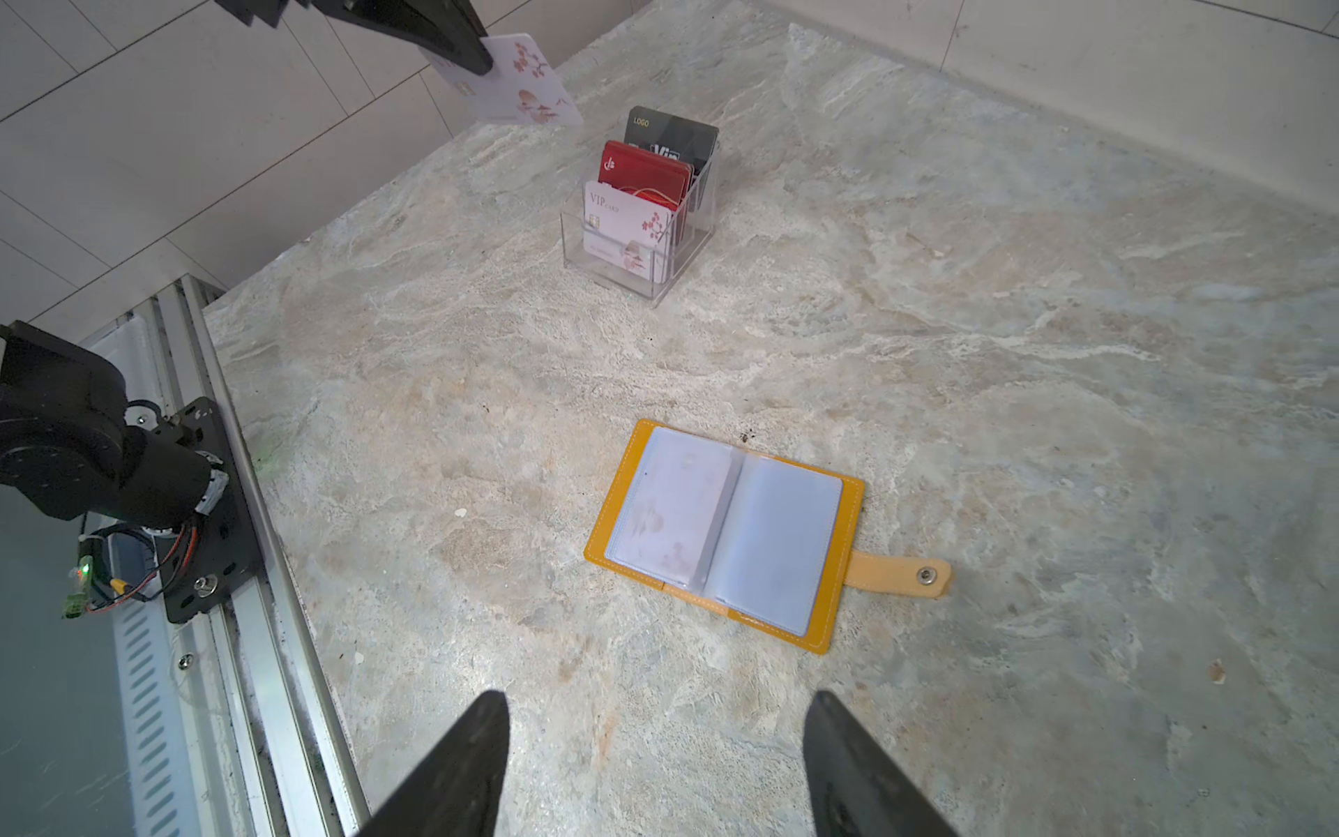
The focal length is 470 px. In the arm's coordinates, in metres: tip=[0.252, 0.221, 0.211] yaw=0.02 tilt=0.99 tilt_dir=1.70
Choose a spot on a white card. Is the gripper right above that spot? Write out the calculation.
White card: at (518, 94)
Spot straight below the gripper: (702, 727)
Error right in the image ~ -0.073 m
Error up in the image ~ 0.296 m
Image right, in the arm's axes = (cos(yaw), sin(yaw)) = (cos(0.02), sin(0.02)) = (1.000, 0.020)
Image up, in the arm's axes = (-sin(yaw), cos(yaw)) = (-0.020, 1.000)
Move = error right * image right + error up * image up = -0.073 * (1.000, 0.020) + 0.296 * (-0.020, 1.000) = (-0.079, 0.295) m
Goal = tip + move = (0.252, 0.221) + (-0.079, 0.295) = (0.173, 0.516) m
Distance to move = sqrt((-0.079)**2 + 0.295**2) = 0.305 m
Lined up (within 0.02 m)? 0.305 >= 0.02, so no
